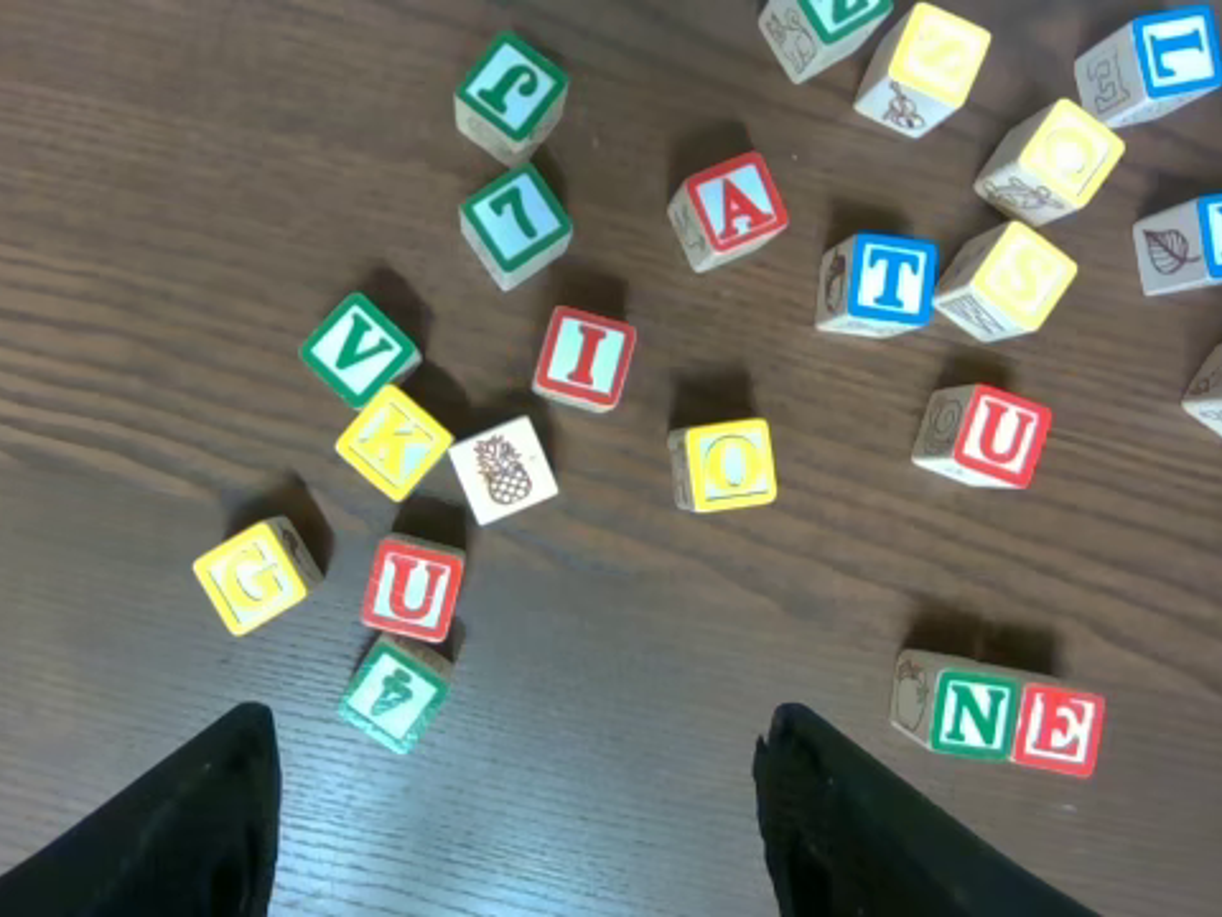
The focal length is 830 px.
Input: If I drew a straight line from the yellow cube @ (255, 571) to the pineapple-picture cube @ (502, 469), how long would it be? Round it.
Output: approx 0.09 meters
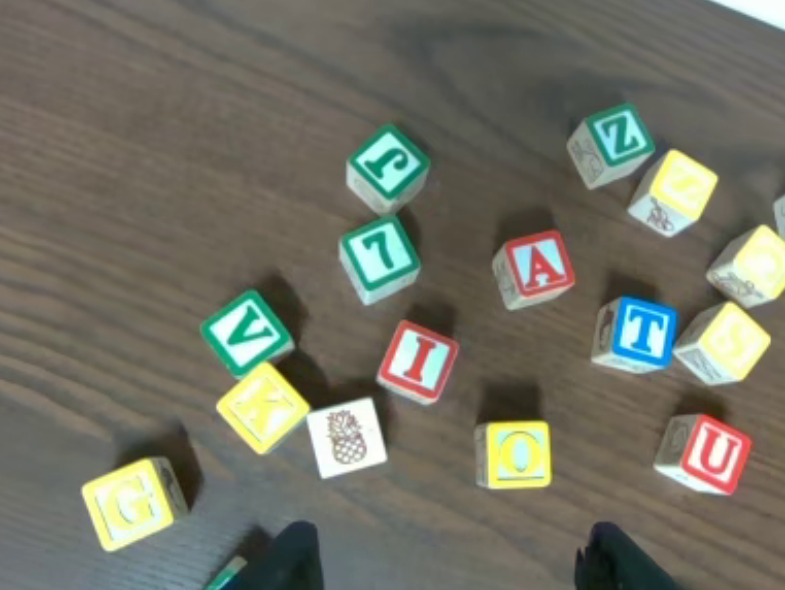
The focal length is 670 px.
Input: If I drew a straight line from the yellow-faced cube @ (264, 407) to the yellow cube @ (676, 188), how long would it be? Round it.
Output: approx 0.23 meters
